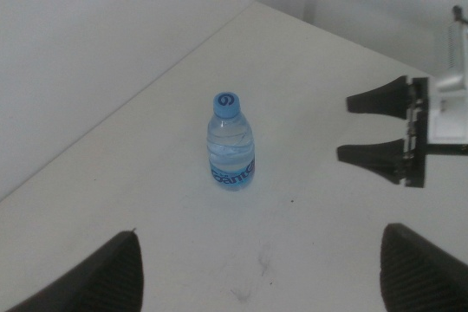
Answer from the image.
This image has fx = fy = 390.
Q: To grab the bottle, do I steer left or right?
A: To bring the tool in line with the bottle, nudge it left.
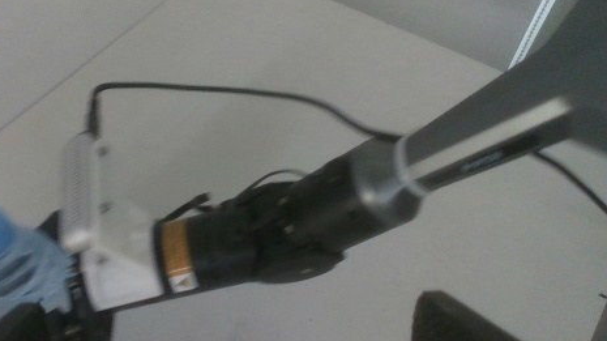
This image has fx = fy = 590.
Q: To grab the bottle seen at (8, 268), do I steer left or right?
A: To bring the tool in line with the bottle seen at (8, 268), nudge it left.
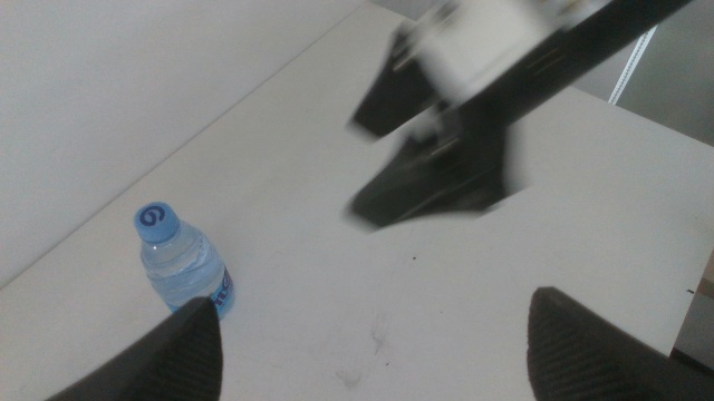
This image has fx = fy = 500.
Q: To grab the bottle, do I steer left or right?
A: To bring the tool in line with the bottle, nudge it left.
